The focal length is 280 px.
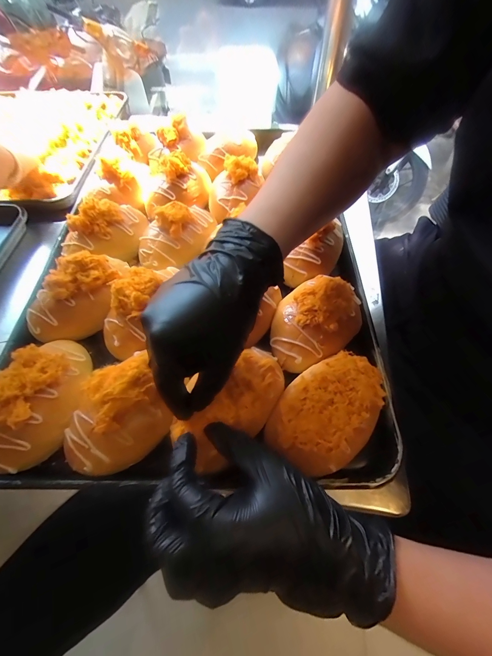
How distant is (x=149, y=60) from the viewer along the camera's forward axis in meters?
1.914

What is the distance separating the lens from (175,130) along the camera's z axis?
1.542ft

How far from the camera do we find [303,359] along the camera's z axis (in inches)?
11.41

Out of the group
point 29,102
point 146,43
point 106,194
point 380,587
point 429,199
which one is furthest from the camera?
point 429,199

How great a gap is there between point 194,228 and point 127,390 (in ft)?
0.776

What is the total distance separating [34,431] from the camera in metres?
0.246

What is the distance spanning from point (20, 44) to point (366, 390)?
7.664 ft

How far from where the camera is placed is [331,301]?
285 mm

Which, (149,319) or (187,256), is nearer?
(149,319)

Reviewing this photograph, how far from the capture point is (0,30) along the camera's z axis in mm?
1515

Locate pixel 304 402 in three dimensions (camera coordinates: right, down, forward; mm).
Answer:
(51, 65, 245)

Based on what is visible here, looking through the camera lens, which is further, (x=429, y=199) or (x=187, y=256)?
(x=429, y=199)

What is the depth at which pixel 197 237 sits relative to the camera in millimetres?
374

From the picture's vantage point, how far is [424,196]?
6.906 ft

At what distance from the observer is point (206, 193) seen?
1.423 feet

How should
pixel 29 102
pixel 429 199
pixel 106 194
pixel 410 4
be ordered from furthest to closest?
1. pixel 429 199
2. pixel 29 102
3. pixel 106 194
4. pixel 410 4

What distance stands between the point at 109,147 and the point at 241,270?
0.524 meters

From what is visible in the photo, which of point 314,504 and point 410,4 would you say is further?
point 410,4

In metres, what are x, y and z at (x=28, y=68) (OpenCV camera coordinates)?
(-1.333, -1.587, 1.722)

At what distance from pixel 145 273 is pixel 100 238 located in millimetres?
123

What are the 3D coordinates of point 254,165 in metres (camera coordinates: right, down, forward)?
(0.013, -0.240, 0.416)

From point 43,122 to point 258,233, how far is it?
798 millimetres

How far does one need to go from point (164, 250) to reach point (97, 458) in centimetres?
24.4
